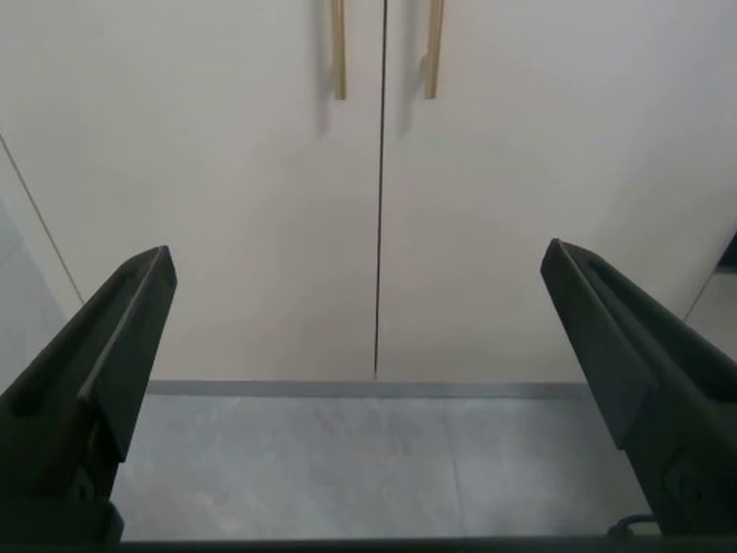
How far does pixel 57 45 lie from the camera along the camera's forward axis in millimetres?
415

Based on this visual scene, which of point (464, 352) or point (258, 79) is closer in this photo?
point (258, 79)

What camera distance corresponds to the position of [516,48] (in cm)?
43.6

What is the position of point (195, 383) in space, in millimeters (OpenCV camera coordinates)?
(-292, 180, 822)

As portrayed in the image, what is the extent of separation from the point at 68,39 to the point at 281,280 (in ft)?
1.07

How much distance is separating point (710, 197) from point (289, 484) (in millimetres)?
646

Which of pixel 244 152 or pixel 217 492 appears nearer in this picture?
pixel 244 152

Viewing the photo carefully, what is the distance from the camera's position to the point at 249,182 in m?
0.51

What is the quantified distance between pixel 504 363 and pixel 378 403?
231 millimetres

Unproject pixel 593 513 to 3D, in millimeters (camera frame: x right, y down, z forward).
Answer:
(322, 342, 745)

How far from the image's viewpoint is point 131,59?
0.42m

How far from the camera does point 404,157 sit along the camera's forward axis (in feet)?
1.65

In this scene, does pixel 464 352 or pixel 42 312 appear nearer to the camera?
pixel 42 312

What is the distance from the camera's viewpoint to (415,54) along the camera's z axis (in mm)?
435

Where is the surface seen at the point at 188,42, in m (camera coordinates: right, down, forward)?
(-0.155, -0.201, 0.419)

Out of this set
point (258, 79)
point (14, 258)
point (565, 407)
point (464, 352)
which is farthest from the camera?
point (565, 407)

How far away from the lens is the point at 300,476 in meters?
0.76

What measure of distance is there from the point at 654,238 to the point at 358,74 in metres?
0.38

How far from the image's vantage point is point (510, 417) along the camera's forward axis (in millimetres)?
845

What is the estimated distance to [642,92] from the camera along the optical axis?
1.540ft

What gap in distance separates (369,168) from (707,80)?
305 millimetres

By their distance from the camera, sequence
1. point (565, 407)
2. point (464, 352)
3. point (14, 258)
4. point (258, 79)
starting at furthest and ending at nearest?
point (565, 407), point (464, 352), point (14, 258), point (258, 79)

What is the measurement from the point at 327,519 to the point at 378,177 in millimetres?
495
